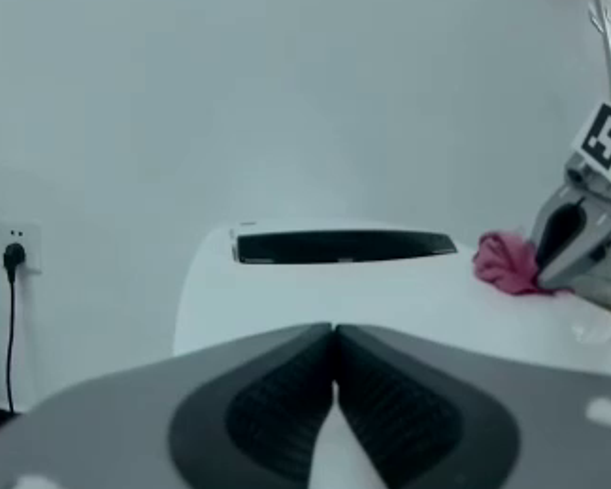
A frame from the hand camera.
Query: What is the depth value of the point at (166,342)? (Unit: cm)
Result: 51.3 cm.
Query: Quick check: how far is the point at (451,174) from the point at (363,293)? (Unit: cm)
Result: 51.3 cm.
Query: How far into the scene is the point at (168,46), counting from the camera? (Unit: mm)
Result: 402 mm.
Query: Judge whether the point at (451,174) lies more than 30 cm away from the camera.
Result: Yep.
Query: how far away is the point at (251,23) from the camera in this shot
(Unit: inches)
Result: 16.9 in.
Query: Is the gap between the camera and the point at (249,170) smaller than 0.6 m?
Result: Yep.
